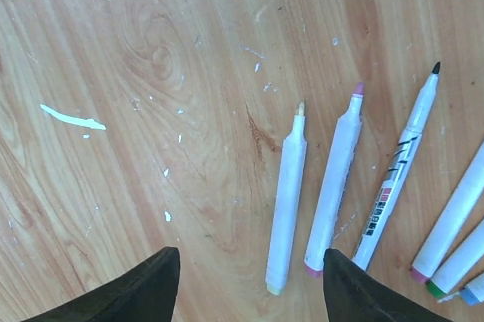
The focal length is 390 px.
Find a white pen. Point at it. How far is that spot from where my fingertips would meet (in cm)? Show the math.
Where the fingertips would meet: at (250, 258), depth ≈ 14.9 cm
White pen: at (293, 152), depth ≈ 20.1 cm
Forward = object depth - fingertip depth = 20.1 - 14.9 = 5.2 cm
Right of the fingertips ≈ 2.0 cm
Down from the fingertips ≈ -4.8 cm
Straight-line distance = √(forward² + right² + down²) = √(5.2² + 2.0² + (-4.8)²) = 7.4 cm
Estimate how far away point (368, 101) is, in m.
0.201
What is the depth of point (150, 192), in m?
0.219
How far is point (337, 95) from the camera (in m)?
0.200
